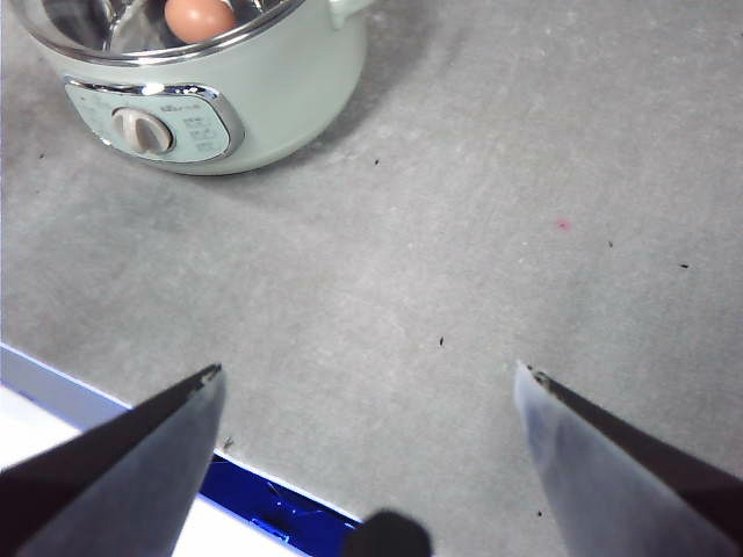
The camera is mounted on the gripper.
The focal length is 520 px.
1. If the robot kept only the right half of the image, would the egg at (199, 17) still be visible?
no
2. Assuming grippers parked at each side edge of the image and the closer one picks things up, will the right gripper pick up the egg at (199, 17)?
no
